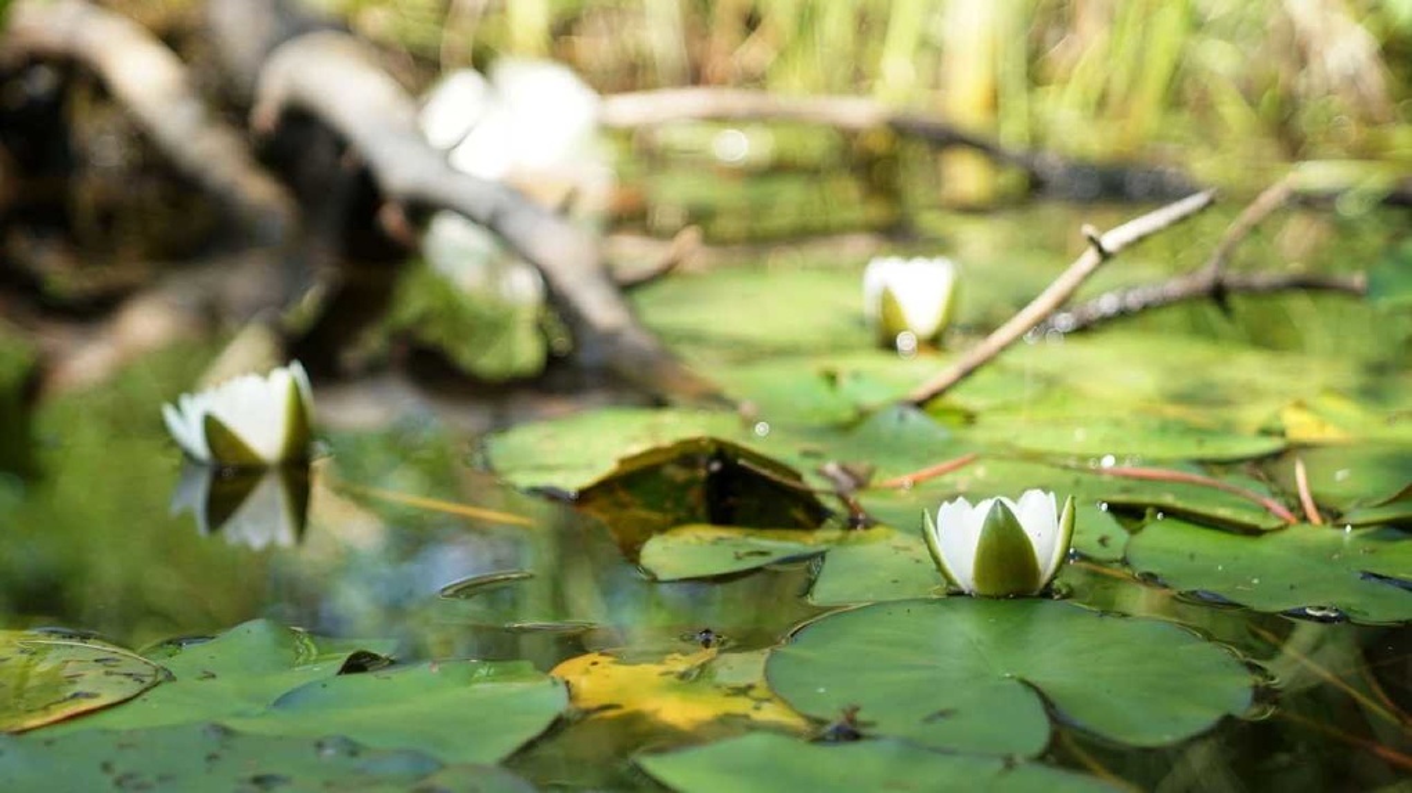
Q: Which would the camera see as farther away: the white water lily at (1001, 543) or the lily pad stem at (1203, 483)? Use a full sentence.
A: Comparing the white water lily at (1001, 543) with the lily pad stem at (1203, 483), the object at greater depth is the lily pad stem.
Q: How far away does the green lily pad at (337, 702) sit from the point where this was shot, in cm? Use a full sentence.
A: The depth of the green lily pad at (337, 702) is 84.8 cm.
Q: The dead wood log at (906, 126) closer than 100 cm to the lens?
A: No.
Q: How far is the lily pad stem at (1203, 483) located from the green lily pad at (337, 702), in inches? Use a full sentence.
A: As the crow flies, the lily pad stem at (1203, 483) to the green lily pad at (337, 702) is 19.1 in.
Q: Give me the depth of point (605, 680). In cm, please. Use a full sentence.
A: The distance from the camera to point (605, 680) is 88.8 cm.
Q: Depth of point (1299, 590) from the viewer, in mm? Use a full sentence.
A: Along the camera's viewing axis, point (1299, 590) is 970 mm out.
